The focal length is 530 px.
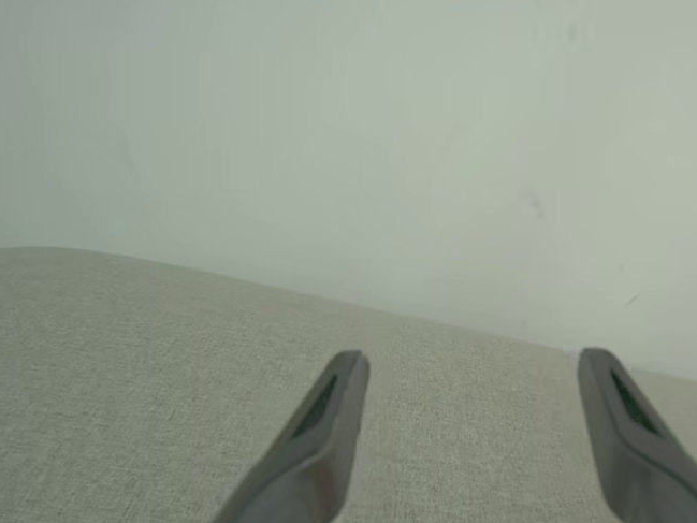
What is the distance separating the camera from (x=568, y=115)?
1.695 ft

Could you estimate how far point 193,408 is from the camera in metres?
0.279

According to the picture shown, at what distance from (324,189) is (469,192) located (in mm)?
154

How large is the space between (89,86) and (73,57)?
28mm

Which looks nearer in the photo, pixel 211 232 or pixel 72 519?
pixel 72 519

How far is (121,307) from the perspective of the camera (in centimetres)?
36.3

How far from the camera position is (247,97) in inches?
21.96

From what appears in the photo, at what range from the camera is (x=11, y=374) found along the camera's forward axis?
292mm

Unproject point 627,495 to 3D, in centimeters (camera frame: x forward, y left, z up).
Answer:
(7.0, -4.0, -3.5)

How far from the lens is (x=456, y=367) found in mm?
347

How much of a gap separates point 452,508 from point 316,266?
410mm

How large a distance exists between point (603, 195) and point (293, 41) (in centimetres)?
35.3

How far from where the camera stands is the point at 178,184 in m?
0.603

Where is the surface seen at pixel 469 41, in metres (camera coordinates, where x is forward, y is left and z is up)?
(0.506, -0.115, 0.213)

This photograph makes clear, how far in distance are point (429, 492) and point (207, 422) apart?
0.112 m

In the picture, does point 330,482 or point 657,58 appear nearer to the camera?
point 330,482

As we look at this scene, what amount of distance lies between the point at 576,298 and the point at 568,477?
0.377m

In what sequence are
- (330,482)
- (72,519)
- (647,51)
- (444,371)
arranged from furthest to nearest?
1. (647,51)
2. (444,371)
3. (72,519)
4. (330,482)

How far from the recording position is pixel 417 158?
1.825 ft

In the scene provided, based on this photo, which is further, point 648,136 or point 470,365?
point 648,136

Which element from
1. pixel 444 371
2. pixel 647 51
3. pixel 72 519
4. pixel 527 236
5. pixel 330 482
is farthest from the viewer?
pixel 527 236

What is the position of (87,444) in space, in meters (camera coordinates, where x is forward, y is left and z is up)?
(0.251, 0.112, -0.080)

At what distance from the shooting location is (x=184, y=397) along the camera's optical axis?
11.26 inches
